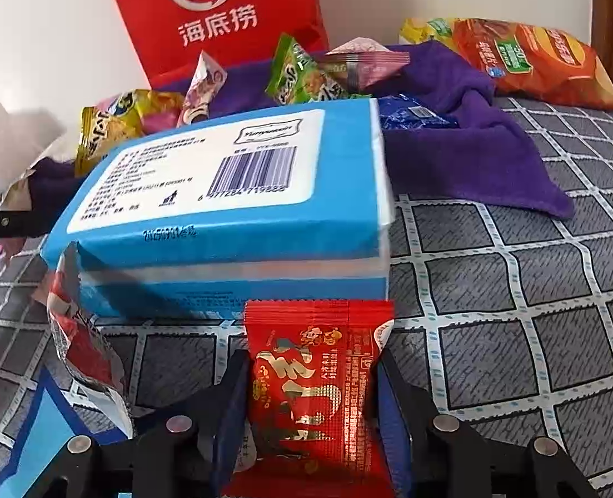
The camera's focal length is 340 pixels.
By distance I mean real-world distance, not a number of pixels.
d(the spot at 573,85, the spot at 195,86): 14.2 inches
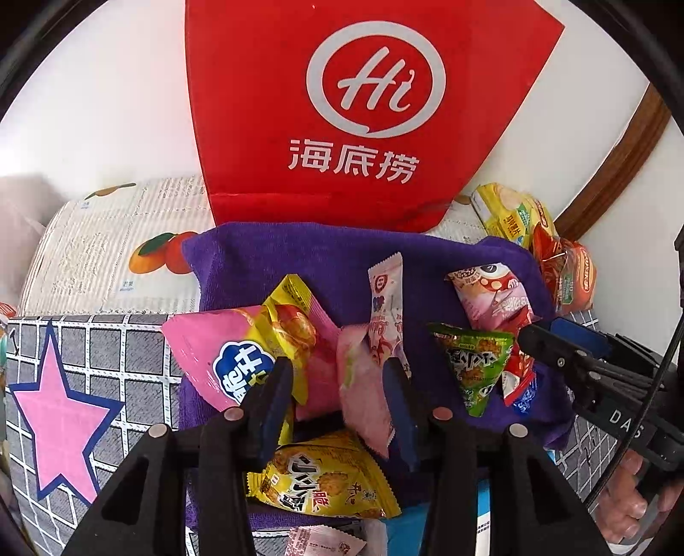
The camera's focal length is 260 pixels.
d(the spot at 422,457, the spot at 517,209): 13.3 inches
